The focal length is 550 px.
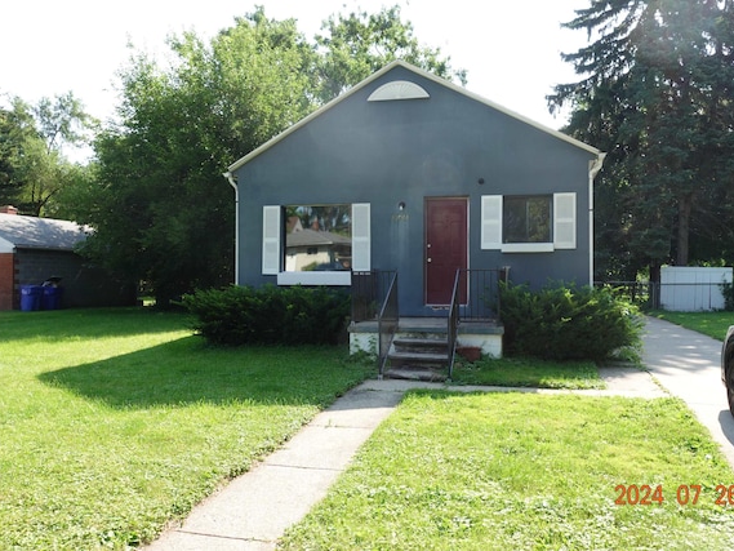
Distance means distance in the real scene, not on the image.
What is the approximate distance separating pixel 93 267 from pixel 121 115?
260 inches

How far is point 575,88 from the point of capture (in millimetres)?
22924

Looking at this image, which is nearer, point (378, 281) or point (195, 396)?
point (195, 396)

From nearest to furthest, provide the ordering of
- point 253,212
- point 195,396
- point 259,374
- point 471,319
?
point 195,396 → point 259,374 → point 471,319 → point 253,212

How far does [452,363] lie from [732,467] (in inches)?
151

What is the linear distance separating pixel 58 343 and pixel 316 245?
5304 millimetres

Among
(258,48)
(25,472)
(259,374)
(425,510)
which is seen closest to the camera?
(425,510)

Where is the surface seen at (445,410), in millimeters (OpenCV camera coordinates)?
(798, 1370, 5497)

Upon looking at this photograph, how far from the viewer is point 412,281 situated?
32.6 ft

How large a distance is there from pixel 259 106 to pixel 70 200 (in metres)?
6.92

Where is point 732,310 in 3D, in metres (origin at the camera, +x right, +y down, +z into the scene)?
(12.48, 1.19, 18.33)

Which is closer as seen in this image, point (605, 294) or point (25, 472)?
point (25, 472)

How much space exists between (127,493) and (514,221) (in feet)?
25.5

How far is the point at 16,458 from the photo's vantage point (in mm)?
4102

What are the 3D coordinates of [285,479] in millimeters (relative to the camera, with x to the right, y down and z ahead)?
(-570, 1433, 3850)

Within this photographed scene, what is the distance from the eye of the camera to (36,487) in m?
3.57

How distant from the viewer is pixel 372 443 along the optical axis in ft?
14.8

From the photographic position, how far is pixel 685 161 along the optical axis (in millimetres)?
20189

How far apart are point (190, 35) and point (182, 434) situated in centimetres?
1820

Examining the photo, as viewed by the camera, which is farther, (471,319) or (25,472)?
(471,319)

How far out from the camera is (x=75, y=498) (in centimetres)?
338

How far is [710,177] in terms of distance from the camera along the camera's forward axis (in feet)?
67.3

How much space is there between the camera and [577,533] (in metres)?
2.94
